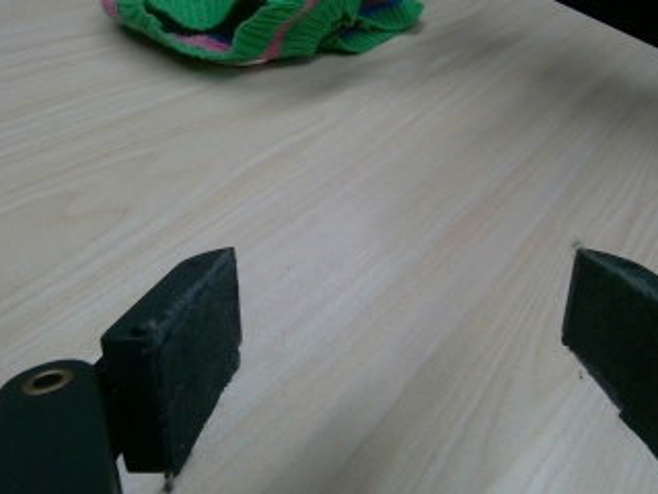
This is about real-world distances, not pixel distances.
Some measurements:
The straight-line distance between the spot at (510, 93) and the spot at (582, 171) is 8.0 cm.
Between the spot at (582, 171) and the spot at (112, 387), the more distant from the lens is the spot at (582, 171).
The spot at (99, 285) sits 16.7 cm from the camera.
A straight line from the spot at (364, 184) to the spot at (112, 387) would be 16.6 cm long.
